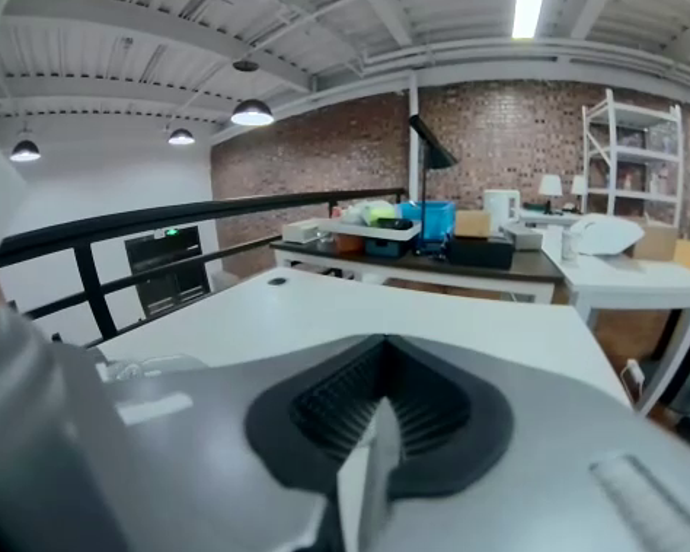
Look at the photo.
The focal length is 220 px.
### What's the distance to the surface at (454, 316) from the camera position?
approximately 37.9 cm

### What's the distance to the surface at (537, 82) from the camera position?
approximately 122.5 cm

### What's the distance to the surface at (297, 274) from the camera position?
approximately 64.5 cm

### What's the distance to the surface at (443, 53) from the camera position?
approximately 143.0 cm

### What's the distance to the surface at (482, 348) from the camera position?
approximately 29.2 cm

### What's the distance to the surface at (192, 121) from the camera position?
approximately 402.3 cm

